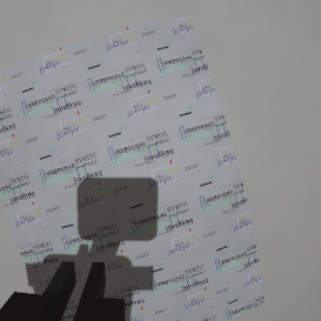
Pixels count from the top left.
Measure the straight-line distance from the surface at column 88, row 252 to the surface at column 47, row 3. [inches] 9.2
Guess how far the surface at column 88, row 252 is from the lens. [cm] 21.4
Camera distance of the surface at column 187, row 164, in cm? 22.3
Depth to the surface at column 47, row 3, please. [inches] 8.1
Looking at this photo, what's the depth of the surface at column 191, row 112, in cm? 22.3
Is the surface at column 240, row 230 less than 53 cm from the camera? Yes.
